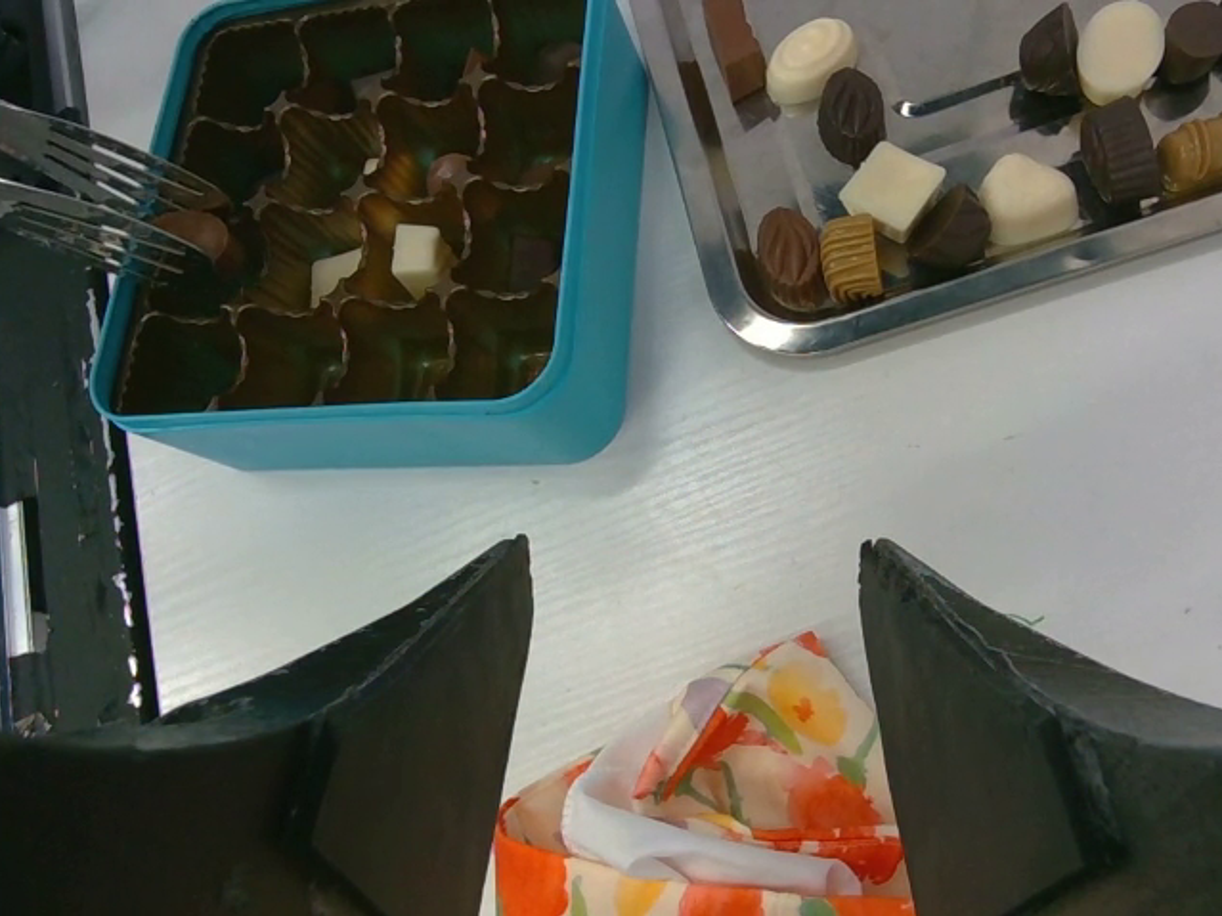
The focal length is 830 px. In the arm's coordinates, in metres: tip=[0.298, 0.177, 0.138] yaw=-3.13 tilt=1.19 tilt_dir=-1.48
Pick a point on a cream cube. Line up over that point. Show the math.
Cream cube: at (894, 186)
Where the gripper would land: (778, 626)
Offset right in the picture ≈ 0.048 m
Offset up in the picture ≈ 0.148 m
Picture right, in the arm's axes = (cos(yaw), sin(yaw)) = (cos(-3.13), sin(-3.13)) = (-1.000, -0.012)
Picture up, in the arm's axes = (-sin(yaw), cos(yaw)) = (0.012, -1.000)
Move = offset right × picture right + offset up × picture up = 0.048 × (-1.000, -0.012) + 0.148 × (0.012, -1.000) = (-0.046, -0.149) m
Goal = tip + move = (0.298, 0.177) + (-0.046, -0.149) = (0.252, 0.028) m
Length of the move = √((-0.046)² + (-0.149)²) = 0.156 m
Lined up already (within 0.02 m)? 0.156 ≥ 0.02, so no
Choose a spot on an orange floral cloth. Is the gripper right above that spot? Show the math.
Orange floral cloth: at (763, 765)
Where the gripper would land: (778, 626)
Offset right in the picture ≈ -0.004 m
Offset up in the picture ≈ -0.043 m
Picture right, in the arm's axes = (cos(yaw), sin(yaw)) = (cos(-3.13), sin(-3.13)) = (-1.000, -0.012)
Picture up, in the arm's axes = (-sin(yaw), cos(yaw)) = (0.012, -1.000)
Move = offset right × picture right + offset up × picture up = -0.004 × (-1.000, -0.012) + (-0.043) × (0.012, -1.000) = (0.003, 0.043) m
Goal = tip + move = (0.298, 0.177) + (0.003, 0.043) = (0.301, 0.220) m
Length of the move = √(0.003² + 0.043²) = 0.043 m
Lined up (within 0.02 m)? 0.043 ≥ 0.02, so no
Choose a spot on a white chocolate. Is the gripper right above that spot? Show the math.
White chocolate: at (1119, 46)
Where the gripper would land: (778, 626)
Offset right in the picture ≈ 0.127 m
Offset up in the picture ≈ 0.193 m
Picture right, in the arm's axes = (cos(yaw), sin(yaw)) = (cos(-3.13), sin(-3.13)) = (-1.000, -0.012)
Picture up, in the arm's axes = (-sin(yaw), cos(yaw)) = (0.012, -1.000)
Move = offset right × picture right + offset up × picture up = 0.127 × (-1.000, -0.012) + 0.193 × (0.012, -1.000) = (-0.125, -0.195) m
Goal = tip + move = (0.298, 0.177) + (-0.125, -0.195) = (0.173, -0.018) m
Length of the move = √((-0.125)² + (-0.195)²) = 0.232 m
Lined up (within 0.02 m)? 0.232 ≥ 0.02, so no
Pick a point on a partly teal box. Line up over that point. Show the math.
Partly teal box: at (551, 425)
Where the gripper would land: (778, 626)
Offset right in the picture ≈ -0.068 m
Offset up in the picture ≈ 0.064 m
Picture right, in the arm's axes = (cos(yaw), sin(yaw)) = (cos(-3.13), sin(-3.13)) = (-1.000, -0.012)
Picture up, in the arm's axes = (-sin(yaw), cos(yaw)) = (0.012, -1.000)
Move = offset right × picture right + offset up × picture up = -0.068 × (-1.000, -0.012) + 0.064 × (0.012, -1.000) = (0.069, -0.063) m
Goal = tip + move = (0.298, 0.177) + (0.069, -0.063) = (0.367, 0.114) m
Length of the move = √(0.069² + (-0.063)²) = 0.093 m
Lined up already (within 0.02 m)? 0.093 ≥ 0.02, so no
